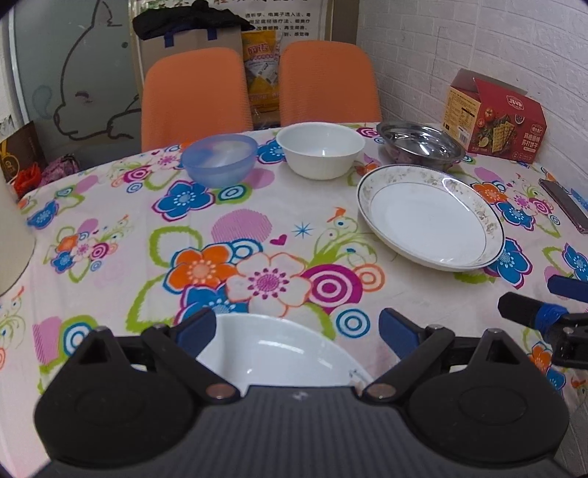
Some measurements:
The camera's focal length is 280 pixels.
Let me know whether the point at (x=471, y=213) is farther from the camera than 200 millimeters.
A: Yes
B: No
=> A
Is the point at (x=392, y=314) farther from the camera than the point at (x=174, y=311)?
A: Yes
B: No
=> B
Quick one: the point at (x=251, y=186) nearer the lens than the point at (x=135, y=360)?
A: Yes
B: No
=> B
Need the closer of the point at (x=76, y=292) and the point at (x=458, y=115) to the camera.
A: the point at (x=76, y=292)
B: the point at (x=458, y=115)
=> A
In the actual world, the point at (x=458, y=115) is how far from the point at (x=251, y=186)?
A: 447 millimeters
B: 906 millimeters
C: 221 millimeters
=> A
